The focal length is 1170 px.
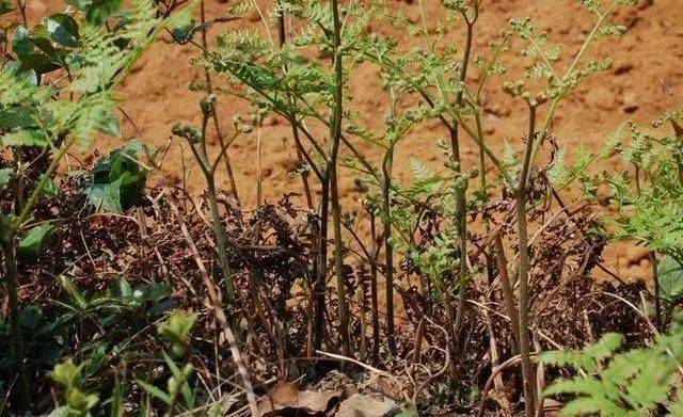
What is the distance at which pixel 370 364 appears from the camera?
238cm

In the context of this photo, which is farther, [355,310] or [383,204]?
[355,310]

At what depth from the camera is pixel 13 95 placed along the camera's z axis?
1.81 metres

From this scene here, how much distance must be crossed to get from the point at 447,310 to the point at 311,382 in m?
0.31

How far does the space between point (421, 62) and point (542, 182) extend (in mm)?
539

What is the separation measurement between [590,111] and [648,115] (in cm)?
25

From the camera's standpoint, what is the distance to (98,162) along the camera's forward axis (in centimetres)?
252

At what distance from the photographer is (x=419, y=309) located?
2367mm

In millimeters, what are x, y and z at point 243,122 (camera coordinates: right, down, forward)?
(-173, -153, 2070)

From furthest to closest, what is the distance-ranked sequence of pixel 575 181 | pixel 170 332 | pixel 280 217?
pixel 575 181 > pixel 280 217 > pixel 170 332

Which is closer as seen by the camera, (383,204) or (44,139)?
(44,139)

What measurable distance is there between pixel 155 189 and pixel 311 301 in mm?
531

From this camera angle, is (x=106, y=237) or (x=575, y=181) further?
(x=575, y=181)

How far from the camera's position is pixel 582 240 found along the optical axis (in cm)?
250

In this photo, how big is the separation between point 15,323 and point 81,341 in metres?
0.26

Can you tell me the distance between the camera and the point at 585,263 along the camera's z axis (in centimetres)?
239

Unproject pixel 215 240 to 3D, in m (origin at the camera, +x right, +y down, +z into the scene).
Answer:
(-0.27, 0.07, 2.46)

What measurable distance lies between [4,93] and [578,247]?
4.11 ft

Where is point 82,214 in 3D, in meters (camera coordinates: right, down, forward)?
(-0.57, 0.01, 2.56)

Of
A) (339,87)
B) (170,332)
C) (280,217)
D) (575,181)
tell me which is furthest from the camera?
(575,181)

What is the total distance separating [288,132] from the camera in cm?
498

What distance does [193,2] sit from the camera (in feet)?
5.77

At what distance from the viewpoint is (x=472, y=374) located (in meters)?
2.34
